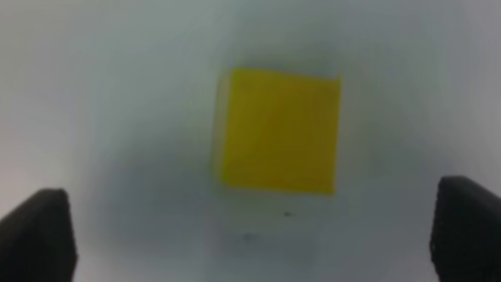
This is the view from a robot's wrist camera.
- How far is the loose yellow cube at (278,129) in front of your fingers, counting only the direction they point, in inches? A rough figure will do. Leave out the unit.
= 2
- In this wrist-cam shot, is the loose yellow cube at (278,129) right of the fingers? (Y/N)
= Y.
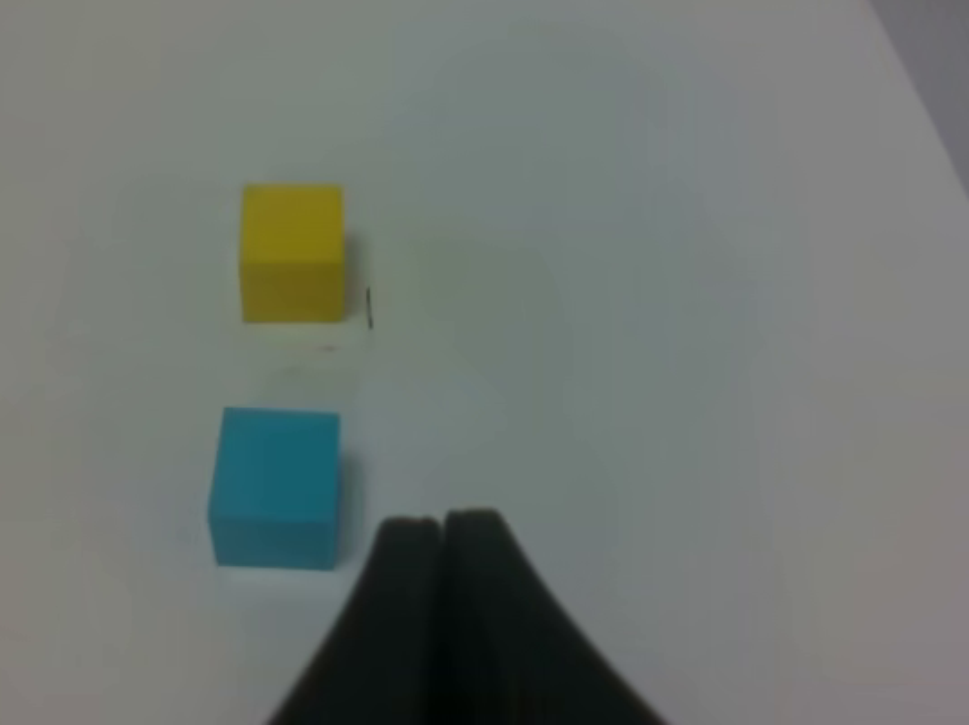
- How far is the yellow cube at (293,249) in front of your fingers, counting only the direction they point, in inches? A rough figure will do. Leave out the unit.
= 11
- In this wrist-cam shot, is the yellow cube at (293,249) right of the fingers? (Y/N)
= N.
